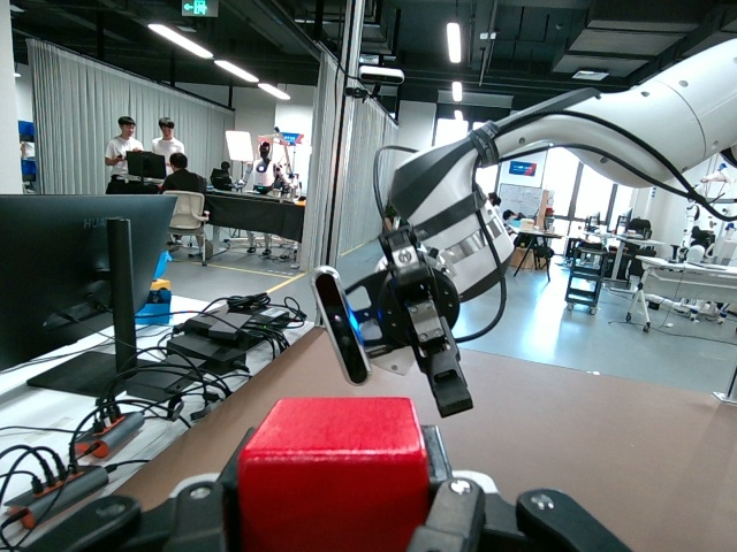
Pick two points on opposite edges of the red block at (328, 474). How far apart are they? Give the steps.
Actual size ≈ 5.0 cm
Opposite edges: (237, 474), (427, 474)
Apparent size = 427 - 237 = 190 px
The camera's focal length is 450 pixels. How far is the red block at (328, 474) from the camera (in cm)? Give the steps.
Depth = focal length · actual size / apparent size = 450 · 5.0 / 190 = 11.8 cm
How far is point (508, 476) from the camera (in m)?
0.767
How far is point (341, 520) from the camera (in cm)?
11.4
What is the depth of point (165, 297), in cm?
137.5
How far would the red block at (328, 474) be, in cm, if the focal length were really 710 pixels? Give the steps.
Depth = focal length · actual size / apparent size = 710 · 5.0 / 190 = 18.7 cm
